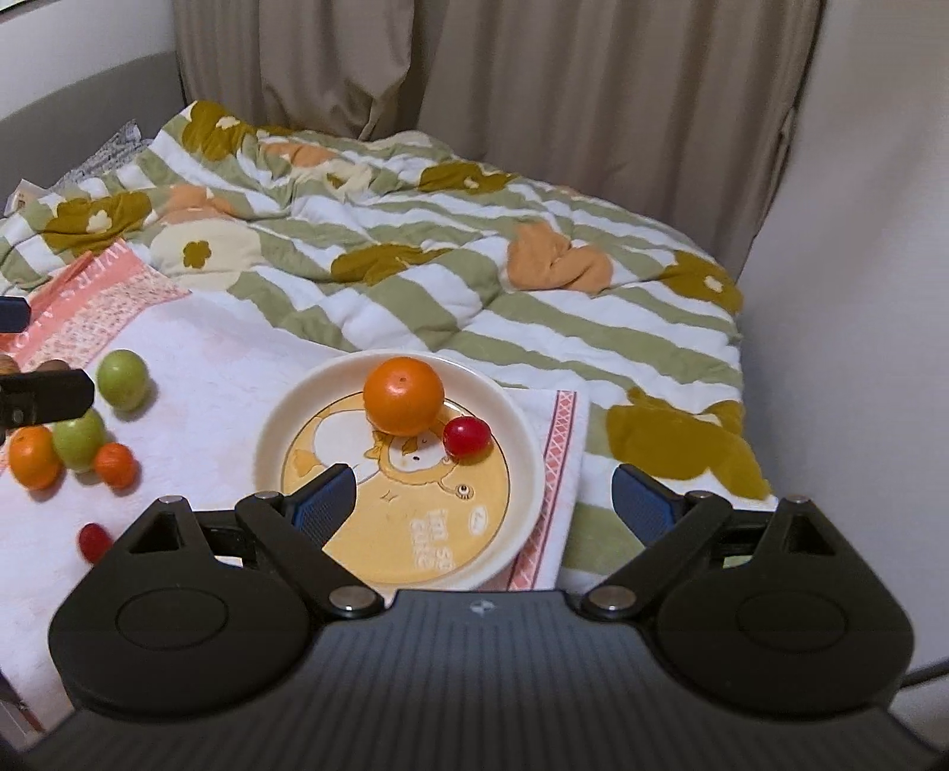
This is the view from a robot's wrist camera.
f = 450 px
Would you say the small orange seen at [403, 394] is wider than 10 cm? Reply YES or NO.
NO
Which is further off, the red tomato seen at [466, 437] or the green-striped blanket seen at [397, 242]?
green-striped blanket
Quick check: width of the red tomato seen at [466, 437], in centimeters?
3.5
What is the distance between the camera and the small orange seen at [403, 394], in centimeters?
30.7
